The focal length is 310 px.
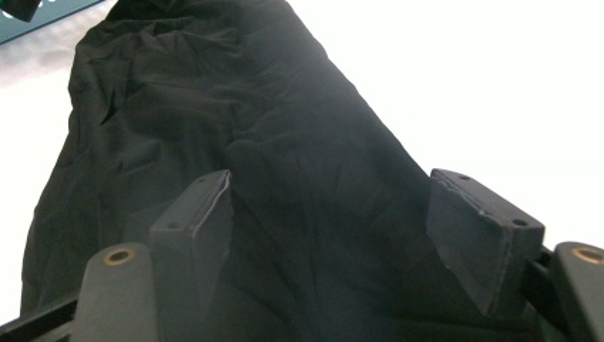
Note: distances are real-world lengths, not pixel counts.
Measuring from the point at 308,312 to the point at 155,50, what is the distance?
0.814 feet

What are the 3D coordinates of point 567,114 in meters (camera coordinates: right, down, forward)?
(0.173, -0.036, 0.200)

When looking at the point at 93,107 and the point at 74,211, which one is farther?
the point at 93,107

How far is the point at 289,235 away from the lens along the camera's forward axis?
15.5 centimetres

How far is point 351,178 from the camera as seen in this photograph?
0.573 ft

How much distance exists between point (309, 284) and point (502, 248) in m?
0.083

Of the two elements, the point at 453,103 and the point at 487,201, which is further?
the point at 453,103

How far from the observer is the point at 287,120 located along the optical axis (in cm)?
20.5

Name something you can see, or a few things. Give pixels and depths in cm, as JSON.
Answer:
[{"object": "cloth", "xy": [212, 86], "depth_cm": 23.5}]

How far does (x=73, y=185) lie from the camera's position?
0.187 metres

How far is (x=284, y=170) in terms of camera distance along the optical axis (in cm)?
18.1

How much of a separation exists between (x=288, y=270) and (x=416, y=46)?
8.77 inches

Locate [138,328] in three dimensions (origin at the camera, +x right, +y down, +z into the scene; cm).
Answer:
(-2.4, 2.4, 4.6)

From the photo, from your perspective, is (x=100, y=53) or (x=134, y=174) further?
(x=100, y=53)

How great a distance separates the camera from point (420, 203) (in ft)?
0.531

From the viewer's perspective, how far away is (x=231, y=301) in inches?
5.11

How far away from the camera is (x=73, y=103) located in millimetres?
245

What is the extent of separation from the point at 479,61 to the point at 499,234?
0.739 feet
